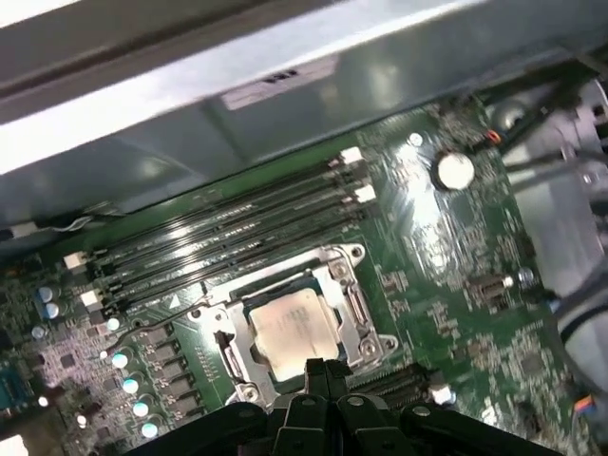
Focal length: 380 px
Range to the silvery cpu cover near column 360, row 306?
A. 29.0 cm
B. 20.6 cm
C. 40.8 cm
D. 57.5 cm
B

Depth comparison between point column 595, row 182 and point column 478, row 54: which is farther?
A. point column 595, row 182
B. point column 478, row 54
A

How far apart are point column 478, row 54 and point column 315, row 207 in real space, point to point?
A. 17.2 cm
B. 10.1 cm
B

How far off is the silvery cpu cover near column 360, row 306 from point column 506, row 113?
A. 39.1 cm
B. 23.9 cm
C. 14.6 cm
C

